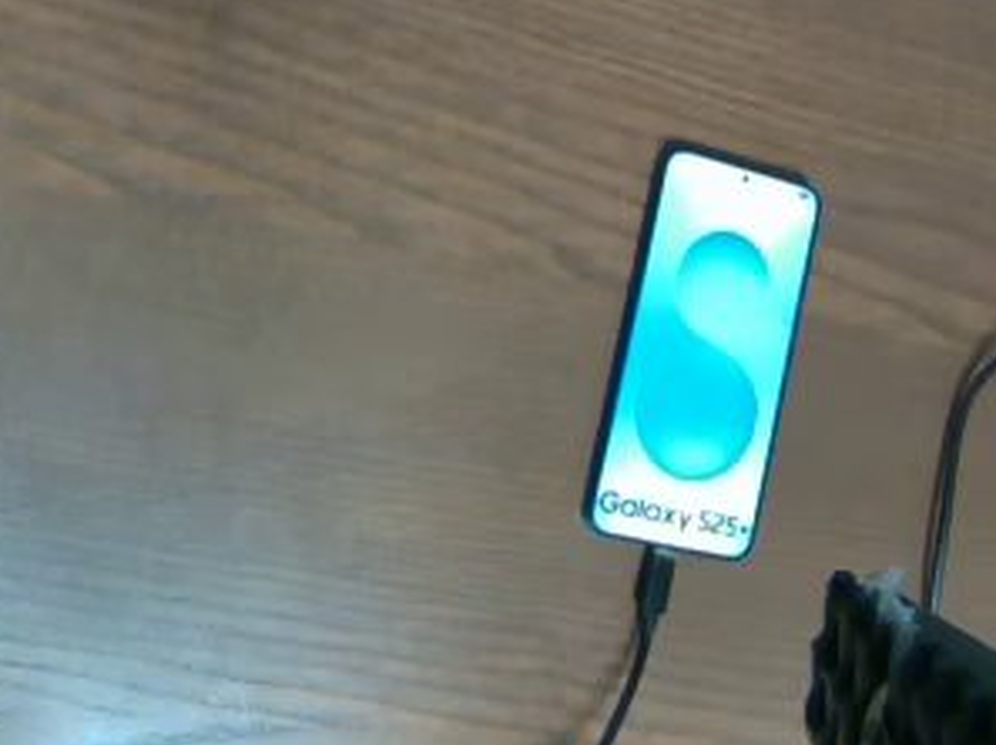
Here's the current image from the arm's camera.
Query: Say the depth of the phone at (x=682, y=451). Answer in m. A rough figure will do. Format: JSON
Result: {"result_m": 0.44}
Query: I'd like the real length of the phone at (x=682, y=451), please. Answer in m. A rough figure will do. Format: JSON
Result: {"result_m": 0.16}
